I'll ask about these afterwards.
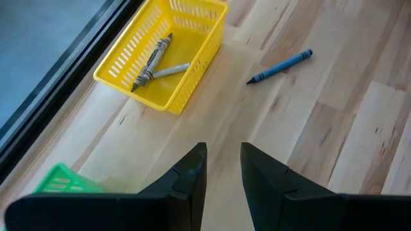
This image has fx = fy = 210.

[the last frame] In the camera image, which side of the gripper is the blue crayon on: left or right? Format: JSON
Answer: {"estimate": "right"}
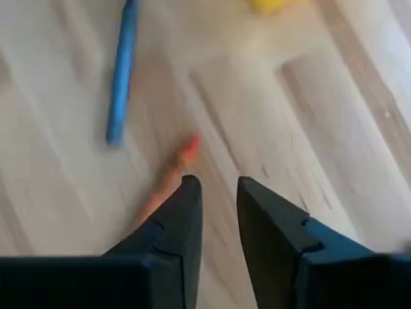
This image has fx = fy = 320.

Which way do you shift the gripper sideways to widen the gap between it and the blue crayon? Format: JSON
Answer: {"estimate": "right"}
